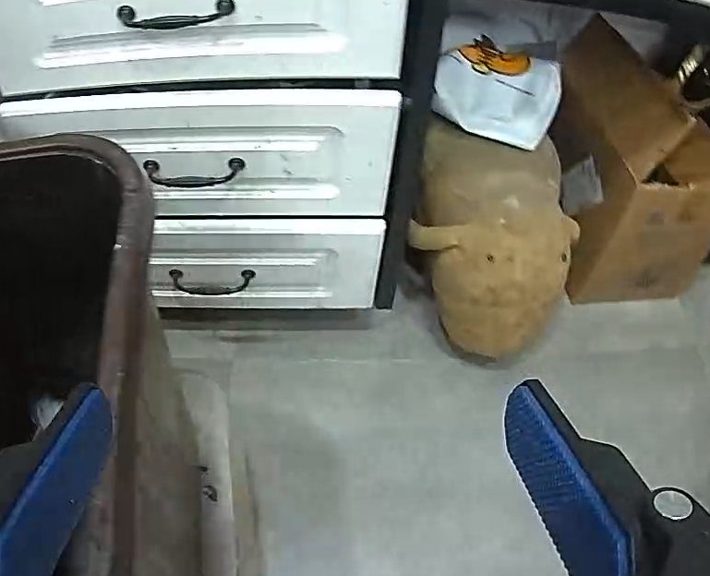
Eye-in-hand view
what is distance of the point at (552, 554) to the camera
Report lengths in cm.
65.5 centimetres.
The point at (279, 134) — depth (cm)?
55.6 centimetres.
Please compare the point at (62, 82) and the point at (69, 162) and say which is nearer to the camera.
The point at (69, 162).
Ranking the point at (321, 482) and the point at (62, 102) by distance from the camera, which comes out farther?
The point at (321, 482).
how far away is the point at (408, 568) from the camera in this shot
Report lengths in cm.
64.0 centimetres.
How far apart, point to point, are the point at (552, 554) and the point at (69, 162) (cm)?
70.0 centimetres.
